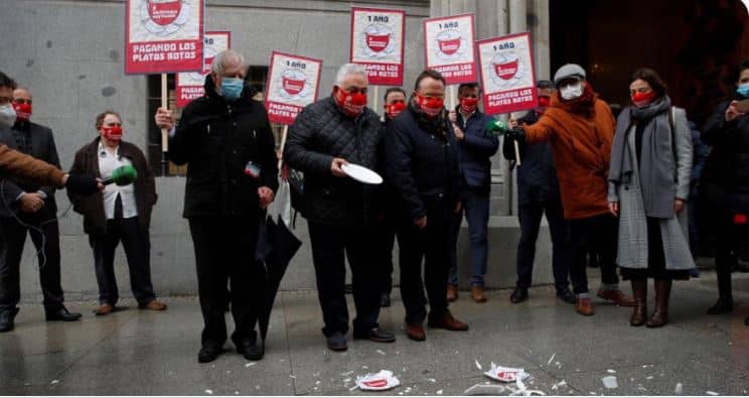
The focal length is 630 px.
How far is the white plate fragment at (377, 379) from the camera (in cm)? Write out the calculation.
Opposite edges: (357, 387), (397, 376)
Actual size ≈ 24.0 cm
Apparent size = sqrt((397 - 357)^2 + (387 - 376)^2) = 41 px
Distance = focal length * actual size / apparent size = 630 * 24.0 / 41 = 368.8 cm
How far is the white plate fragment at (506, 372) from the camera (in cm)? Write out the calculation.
Opposite edges: (485, 370), (526, 378)
Actual size ≈ 24.4 cm
Apparent size = sqrt((526 - 485)^2 + (378 - 370)^2) = 42 px
Distance = focal length * actual size / apparent size = 630 * 24.4 / 42 = 366.0 cm
